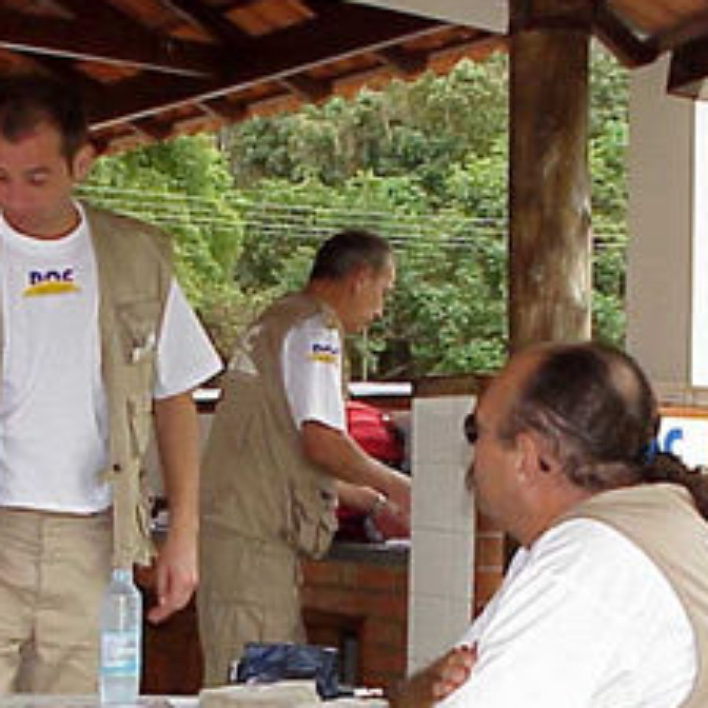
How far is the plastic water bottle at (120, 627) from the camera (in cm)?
330.0
